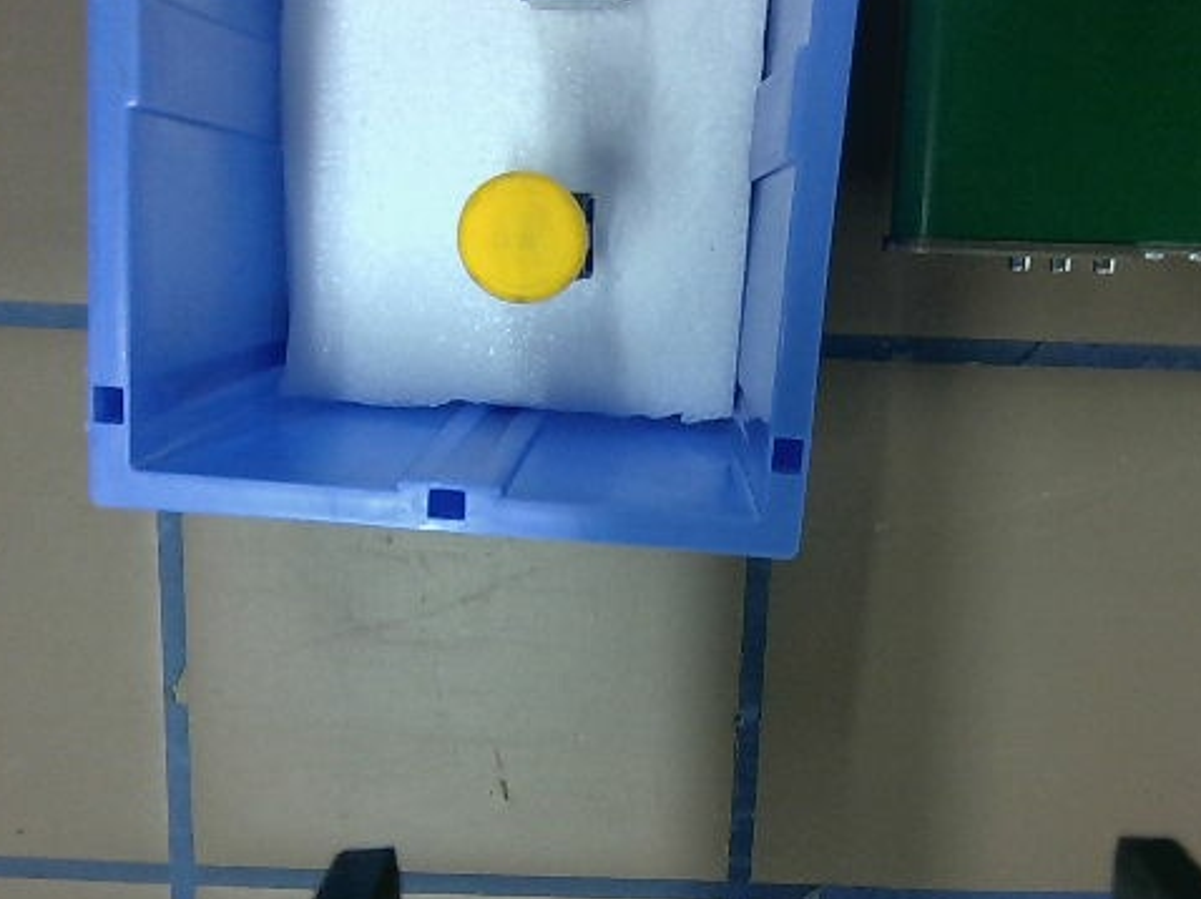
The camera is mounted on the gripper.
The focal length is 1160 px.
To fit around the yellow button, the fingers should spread 37 mm.
